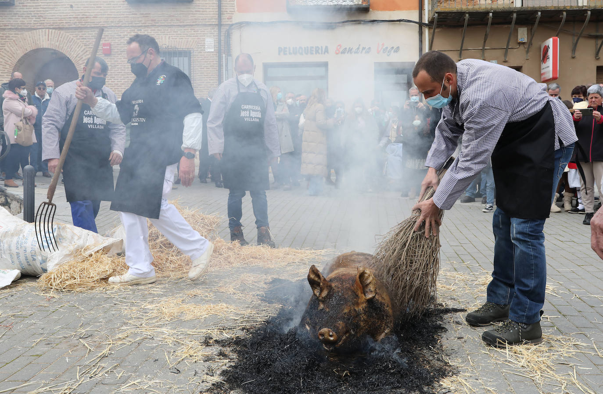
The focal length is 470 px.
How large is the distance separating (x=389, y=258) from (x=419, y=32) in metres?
11.5

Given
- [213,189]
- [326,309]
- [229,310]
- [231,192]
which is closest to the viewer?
[326,309]

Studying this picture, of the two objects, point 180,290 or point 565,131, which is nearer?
point 565,131

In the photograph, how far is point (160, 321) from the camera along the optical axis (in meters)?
3.45

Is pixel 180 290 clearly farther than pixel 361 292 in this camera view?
Yes

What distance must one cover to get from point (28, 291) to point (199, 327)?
1.87m

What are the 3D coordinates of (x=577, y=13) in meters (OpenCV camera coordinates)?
(8.99, -5.98, 15.18)

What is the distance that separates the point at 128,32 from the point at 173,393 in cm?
1487

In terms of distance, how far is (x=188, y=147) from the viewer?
4340 millimetres

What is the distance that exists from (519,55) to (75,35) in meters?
14.9

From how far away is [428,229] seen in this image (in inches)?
123

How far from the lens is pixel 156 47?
4.41 meters

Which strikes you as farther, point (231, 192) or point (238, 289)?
point (231, 192)

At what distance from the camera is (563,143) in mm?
2918

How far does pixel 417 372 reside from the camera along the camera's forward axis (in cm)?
257

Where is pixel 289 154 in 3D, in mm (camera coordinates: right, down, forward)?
(-296, -1033, 11422)

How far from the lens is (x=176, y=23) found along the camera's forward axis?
1639 cm

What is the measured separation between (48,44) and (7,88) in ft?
15.9

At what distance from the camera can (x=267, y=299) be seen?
155 inches

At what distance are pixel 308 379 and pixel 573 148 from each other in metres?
2.17

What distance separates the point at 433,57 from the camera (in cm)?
287

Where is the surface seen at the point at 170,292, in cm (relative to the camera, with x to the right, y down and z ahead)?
(-116, 85, 416)

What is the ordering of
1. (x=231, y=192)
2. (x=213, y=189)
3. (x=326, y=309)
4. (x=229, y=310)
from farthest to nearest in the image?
(x=213, y=189)
(x=231, y=192)
(x=229, y=310)
(x=326, y=309)
